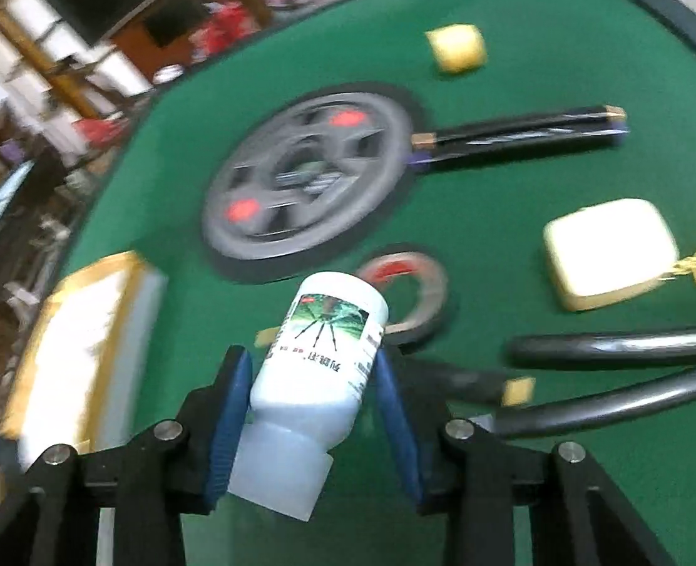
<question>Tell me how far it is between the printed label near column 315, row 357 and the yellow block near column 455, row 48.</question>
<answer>Straight line: 281mm.</answer>
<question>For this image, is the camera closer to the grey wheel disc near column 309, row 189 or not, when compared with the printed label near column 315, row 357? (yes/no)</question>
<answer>no</answer>
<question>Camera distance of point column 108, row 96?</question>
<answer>1138mm, roughly.</answer>
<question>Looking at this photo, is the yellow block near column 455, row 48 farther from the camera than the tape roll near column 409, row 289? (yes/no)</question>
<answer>yes</answer>
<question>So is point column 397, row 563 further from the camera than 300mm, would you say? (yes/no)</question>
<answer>no</answer>
